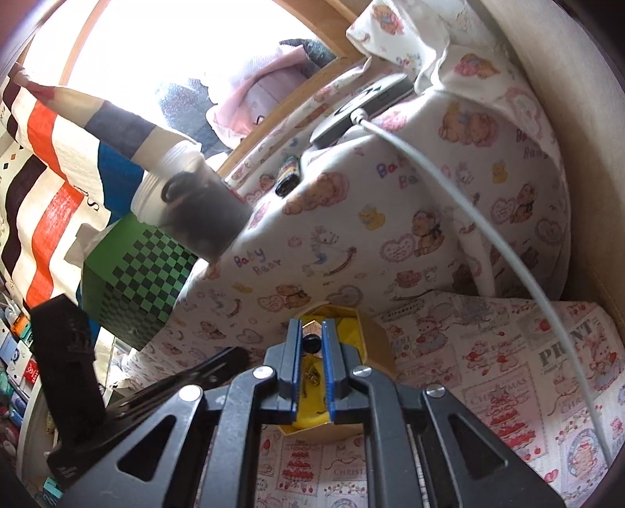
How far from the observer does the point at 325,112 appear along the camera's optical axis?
0.674 feet

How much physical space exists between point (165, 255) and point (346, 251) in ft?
0.830

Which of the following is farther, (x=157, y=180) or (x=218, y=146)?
(x=218, y=146)

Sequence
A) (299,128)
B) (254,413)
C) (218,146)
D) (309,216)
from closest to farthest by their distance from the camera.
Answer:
(254,413) → (309,216) → (299,128) → (218,146)

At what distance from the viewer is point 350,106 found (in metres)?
0.155

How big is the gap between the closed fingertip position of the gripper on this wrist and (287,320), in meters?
0.121

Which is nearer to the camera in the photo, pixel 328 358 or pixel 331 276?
pixel 328 358

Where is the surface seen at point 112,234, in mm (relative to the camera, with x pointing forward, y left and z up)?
(227, 255, 38)

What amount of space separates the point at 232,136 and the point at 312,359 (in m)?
0.314

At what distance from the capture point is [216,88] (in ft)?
0.880

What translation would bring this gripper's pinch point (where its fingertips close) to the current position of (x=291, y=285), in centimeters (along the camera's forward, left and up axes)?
(7.9, 1.8, 1.8)

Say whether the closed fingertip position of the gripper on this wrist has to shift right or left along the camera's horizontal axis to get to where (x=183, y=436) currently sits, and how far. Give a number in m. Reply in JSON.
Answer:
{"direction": "left", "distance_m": 0.035}

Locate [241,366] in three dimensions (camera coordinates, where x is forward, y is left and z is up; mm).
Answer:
(165, 52, -78)

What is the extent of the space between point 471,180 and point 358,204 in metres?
0.083

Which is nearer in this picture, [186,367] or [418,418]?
[418,418]

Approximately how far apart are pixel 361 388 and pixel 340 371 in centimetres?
1.0

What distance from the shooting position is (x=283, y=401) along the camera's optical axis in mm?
68

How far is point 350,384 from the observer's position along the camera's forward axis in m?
0.076

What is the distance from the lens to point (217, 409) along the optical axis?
6.1 centimetres

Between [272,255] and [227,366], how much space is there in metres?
0.090

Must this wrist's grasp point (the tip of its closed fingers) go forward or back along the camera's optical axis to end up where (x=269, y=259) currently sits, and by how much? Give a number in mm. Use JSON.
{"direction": "forward", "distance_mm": 54}

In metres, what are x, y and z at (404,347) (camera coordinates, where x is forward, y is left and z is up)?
(0.184, -0.079, -0.072)

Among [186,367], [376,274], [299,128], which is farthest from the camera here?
[186,367]

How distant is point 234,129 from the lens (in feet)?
0.974

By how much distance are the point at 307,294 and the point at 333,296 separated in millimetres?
24

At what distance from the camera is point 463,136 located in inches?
4.28

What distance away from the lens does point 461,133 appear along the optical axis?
4.25 inches
